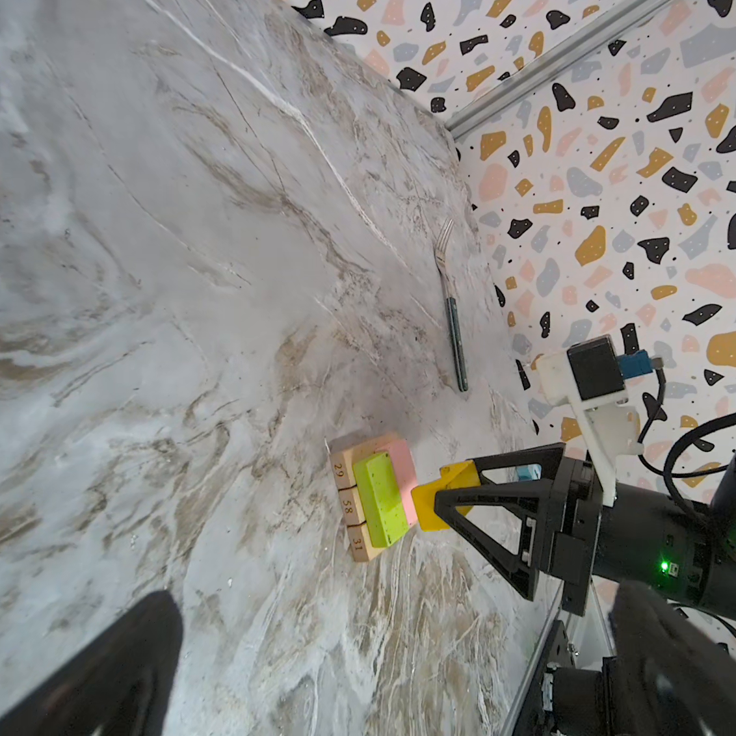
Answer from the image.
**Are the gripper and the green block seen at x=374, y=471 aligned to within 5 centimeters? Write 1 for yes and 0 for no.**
0

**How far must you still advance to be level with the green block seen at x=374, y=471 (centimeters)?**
approx. 19.8 centimeters

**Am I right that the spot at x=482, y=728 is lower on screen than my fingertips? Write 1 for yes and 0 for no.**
1

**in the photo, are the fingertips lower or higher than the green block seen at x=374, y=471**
lower

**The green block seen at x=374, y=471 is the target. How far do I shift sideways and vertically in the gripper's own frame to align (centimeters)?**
1.5 centimeters left, 12.4 centimeters down

